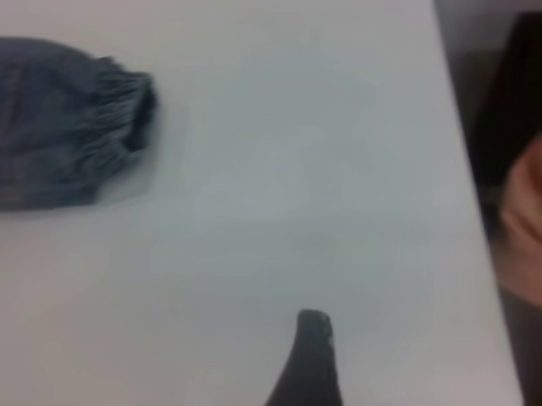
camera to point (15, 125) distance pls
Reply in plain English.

51.6cm from the camera.

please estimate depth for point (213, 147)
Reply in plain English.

It's roughly 53.4cm from the lens.

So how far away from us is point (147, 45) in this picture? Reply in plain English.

62.6cm, roughly.

